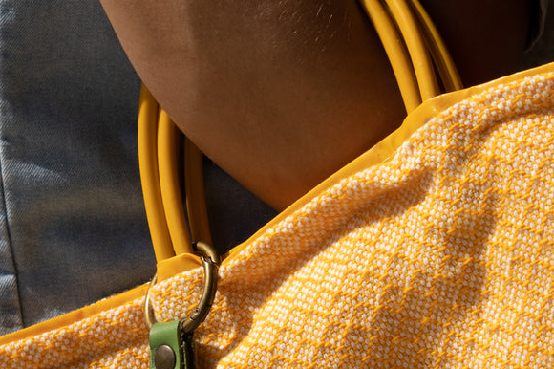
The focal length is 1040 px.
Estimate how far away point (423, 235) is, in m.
0.421
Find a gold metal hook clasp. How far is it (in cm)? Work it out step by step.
Pixel: (204, 296)
Endpoints: (149, 329), (219, 256)
Apparent size = √((219 − 149)² + (329 − 256)²) = 101 px
Actual size ≈ 4.3 cm
Depth = focal length × actual size / apparent size = 1040 × 4.3 / 101 = 44.3 cm
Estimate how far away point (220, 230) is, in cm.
51.6
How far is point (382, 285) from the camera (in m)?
0.424
